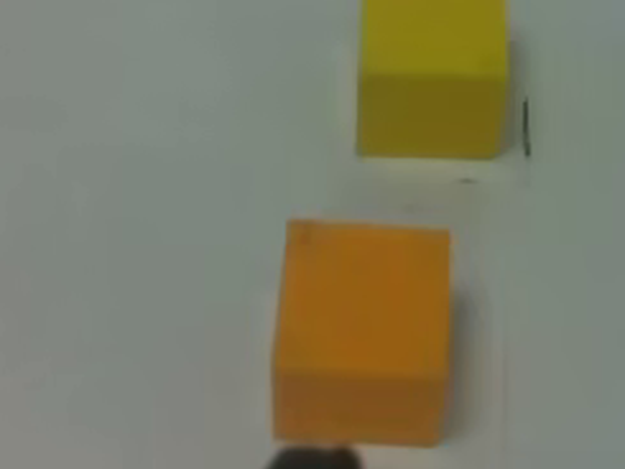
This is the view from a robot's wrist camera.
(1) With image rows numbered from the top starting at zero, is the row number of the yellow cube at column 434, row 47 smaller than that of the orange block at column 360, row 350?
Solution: yes
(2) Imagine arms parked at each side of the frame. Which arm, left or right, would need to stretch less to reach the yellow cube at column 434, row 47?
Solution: right
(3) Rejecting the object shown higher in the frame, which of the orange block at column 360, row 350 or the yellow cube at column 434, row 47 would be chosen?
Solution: the orange block
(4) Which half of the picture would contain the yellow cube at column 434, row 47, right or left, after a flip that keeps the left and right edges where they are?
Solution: right
